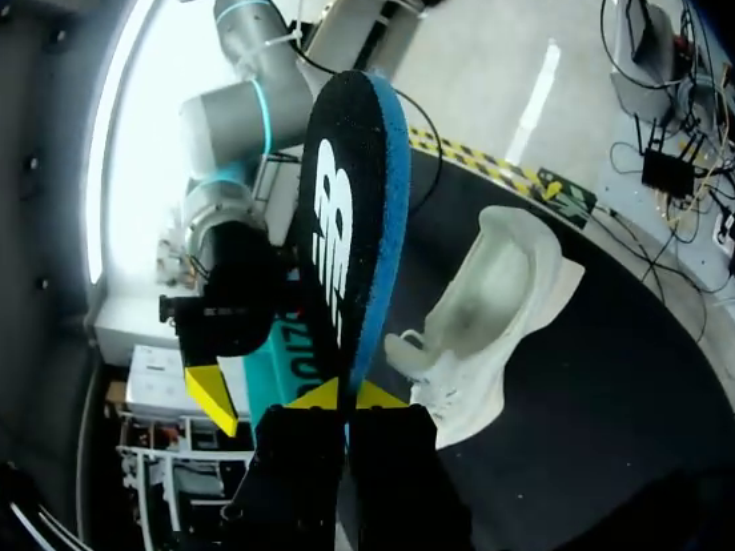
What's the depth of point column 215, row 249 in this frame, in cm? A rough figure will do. Its depth is about 20 cm.
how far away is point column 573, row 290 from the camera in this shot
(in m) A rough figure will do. About 0.22 m from the camera.
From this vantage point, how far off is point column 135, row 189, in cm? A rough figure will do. I'd estimate 219 cm.
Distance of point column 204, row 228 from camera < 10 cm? No.
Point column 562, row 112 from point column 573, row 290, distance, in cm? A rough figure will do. Straight line: 115 cm.
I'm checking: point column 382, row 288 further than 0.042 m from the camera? Yes.
